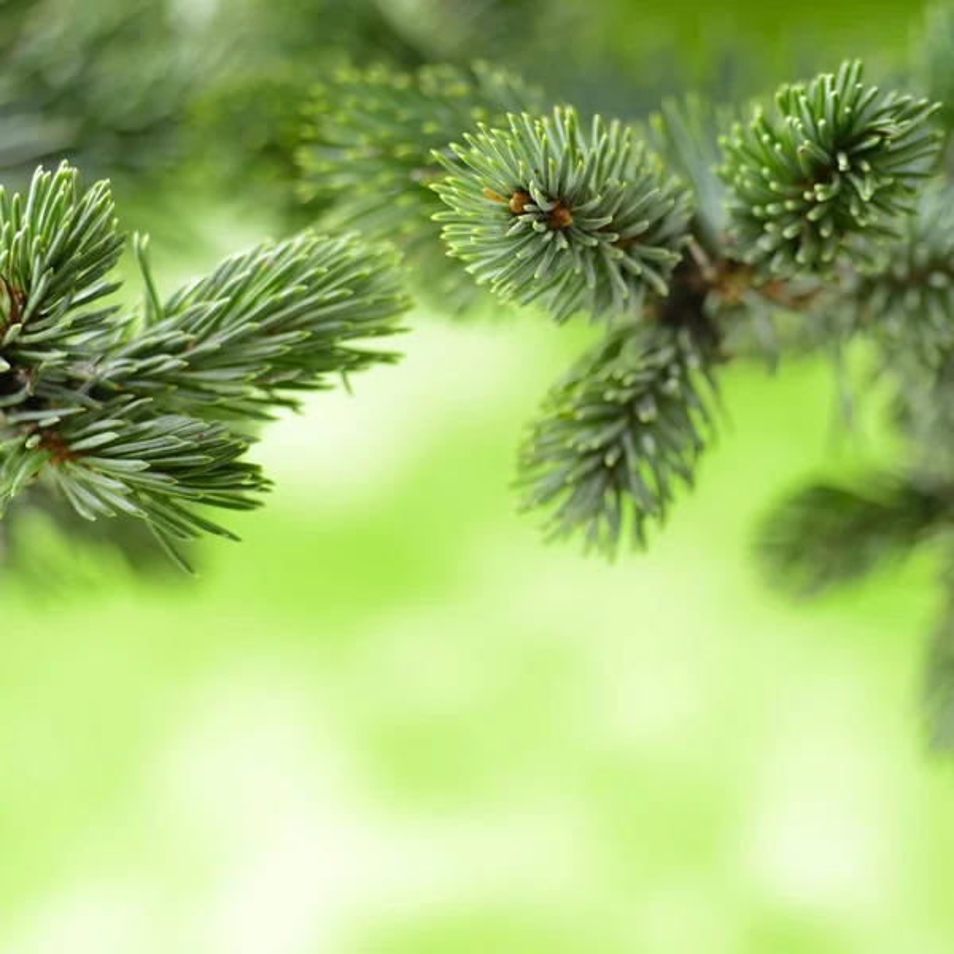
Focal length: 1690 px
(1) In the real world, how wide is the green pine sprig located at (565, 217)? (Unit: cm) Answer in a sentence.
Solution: The span of the green pine sprig located at (565, 217) from edge to edge is 4.2 centimeters.
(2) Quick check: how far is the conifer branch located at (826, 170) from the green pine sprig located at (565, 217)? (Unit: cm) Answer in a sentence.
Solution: Going straight from the conifer branch located at (826, 170) to the green pine sprig located at (565, 217) covers 4.6 centimeters.
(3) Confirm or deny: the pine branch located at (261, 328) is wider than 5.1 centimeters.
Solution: no
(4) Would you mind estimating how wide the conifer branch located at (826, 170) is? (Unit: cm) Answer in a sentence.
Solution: The conifer branch located at (826, 170) has a width of 3.9 centimeters.
